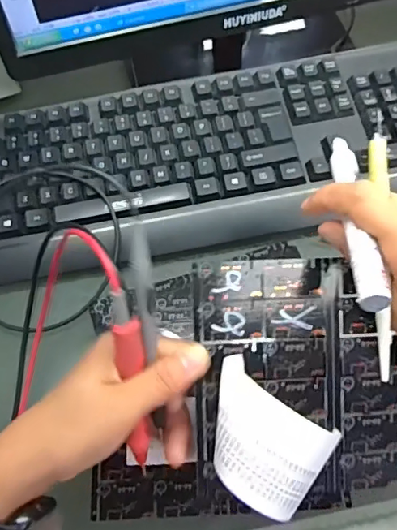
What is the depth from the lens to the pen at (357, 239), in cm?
29.4
